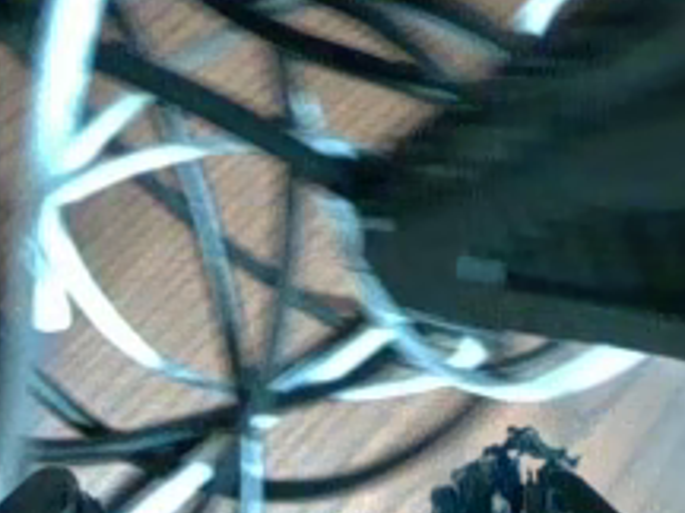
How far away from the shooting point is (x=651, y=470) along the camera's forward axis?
0.403 metres

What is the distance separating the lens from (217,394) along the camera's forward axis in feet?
0.927

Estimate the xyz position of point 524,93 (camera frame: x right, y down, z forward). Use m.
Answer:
(0.020, -0.018, 0.111)

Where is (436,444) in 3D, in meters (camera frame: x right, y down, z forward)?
(0.029, 0.059, 0.333)

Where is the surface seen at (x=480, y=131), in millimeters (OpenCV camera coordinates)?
(15, -14, 114)

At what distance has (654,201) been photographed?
0.361 feet

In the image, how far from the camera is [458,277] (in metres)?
0.124

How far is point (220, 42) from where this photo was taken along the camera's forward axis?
290 mm

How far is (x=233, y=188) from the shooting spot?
29.1 centimetres

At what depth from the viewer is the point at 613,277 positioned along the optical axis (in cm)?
11.8

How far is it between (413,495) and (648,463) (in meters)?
0.121

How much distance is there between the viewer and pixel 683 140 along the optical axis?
0.316ft

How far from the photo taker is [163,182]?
276 millimetres

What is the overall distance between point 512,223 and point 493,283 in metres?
0.010
